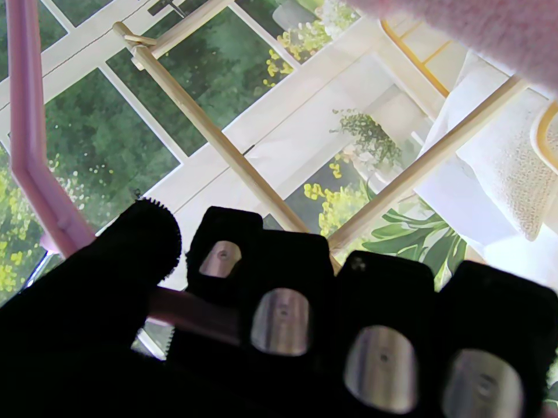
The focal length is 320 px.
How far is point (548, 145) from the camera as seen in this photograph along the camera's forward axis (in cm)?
44.6

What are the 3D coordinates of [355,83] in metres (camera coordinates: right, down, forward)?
(0.112, -0.187, 0.482)

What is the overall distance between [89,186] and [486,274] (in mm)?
505

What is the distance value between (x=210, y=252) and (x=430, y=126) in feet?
1.549

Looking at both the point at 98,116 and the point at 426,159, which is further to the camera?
the point at 98,116

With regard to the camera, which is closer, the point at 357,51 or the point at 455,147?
the point at 455,147

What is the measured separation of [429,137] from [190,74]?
365mm

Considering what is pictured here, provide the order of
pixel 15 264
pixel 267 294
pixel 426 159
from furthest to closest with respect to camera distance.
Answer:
1. pixel 15 264
2. pixel 426 159
3. pixel 267 294

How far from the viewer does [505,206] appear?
44.5cm

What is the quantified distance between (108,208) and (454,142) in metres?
0.435

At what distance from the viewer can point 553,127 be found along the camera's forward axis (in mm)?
446

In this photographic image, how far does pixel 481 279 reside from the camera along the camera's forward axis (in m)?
0.068

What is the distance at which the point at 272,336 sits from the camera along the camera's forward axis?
61 mm

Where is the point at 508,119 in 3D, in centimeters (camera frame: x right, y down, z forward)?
(31.6, -12.4, 45.9)

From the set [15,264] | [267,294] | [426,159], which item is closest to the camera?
[267,294]

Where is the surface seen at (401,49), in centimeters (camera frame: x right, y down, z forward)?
(18.0, -23.7, 48.5)

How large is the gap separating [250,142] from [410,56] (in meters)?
0.268

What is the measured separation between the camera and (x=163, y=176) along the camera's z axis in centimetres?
46.1

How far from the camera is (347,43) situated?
0.490 meters

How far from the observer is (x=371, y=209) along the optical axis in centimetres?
26.6

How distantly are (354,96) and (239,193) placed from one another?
0.730 ft

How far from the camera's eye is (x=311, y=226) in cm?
46.3

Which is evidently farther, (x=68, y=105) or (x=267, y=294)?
(x=68, y=105)
